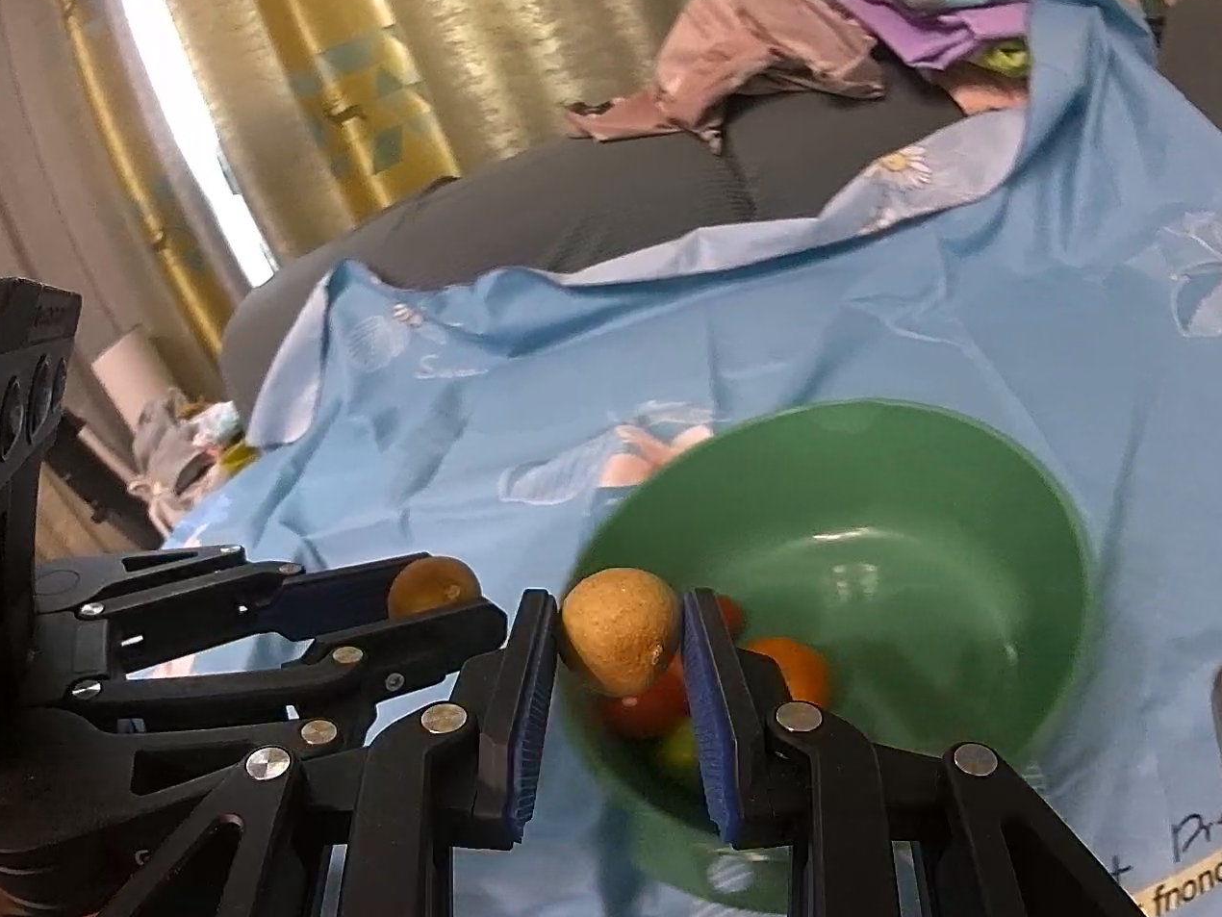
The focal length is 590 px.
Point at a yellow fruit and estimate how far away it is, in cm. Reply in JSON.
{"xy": [619, 642], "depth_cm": 10.5}
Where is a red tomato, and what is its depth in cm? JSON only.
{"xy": [646, 716], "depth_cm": 21.1}
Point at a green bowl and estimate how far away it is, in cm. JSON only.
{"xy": [897, 538], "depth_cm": 26.9}
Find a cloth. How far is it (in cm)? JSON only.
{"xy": [752, 34], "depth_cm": 50.5}
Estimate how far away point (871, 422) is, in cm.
26.2
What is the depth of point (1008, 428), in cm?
31.5
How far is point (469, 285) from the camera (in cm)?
61.5
